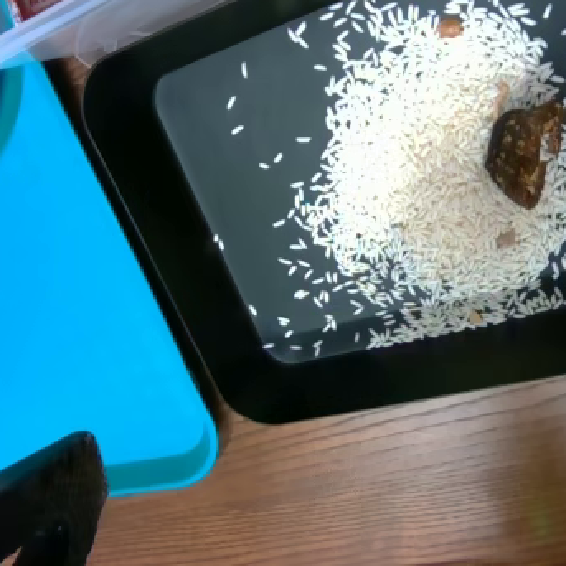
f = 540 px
Prompt: To aim at the brown scrap at column 528, row 129, where should the TCP go, across and up or down? Reply in plain English.
Response: Approximately 6.8cm to the right and 3.3cm up.

Prompt: Teleop check — nudging the hand 6cm forward, would it still be short of the brown scrap at column 528, row 129?
Response: yes

